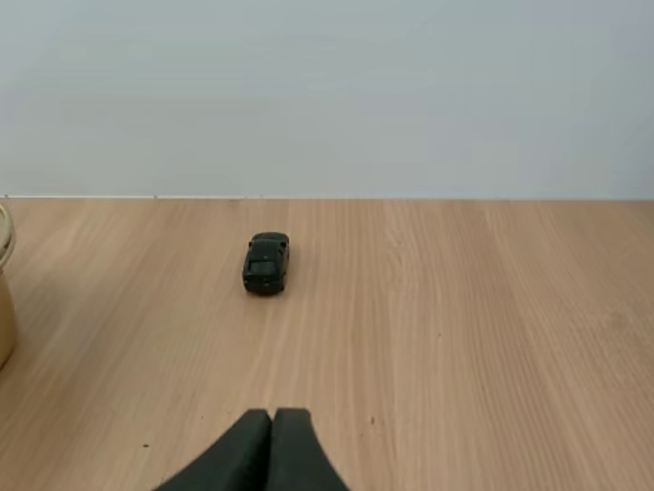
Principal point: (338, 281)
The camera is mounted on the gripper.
**Question:** Can you work out the 3D position of the car relative to the camera? Please use x right, y down, z forward and give the numbers in inches.
**Answer:** (-1.9, -0.5, 14.5)

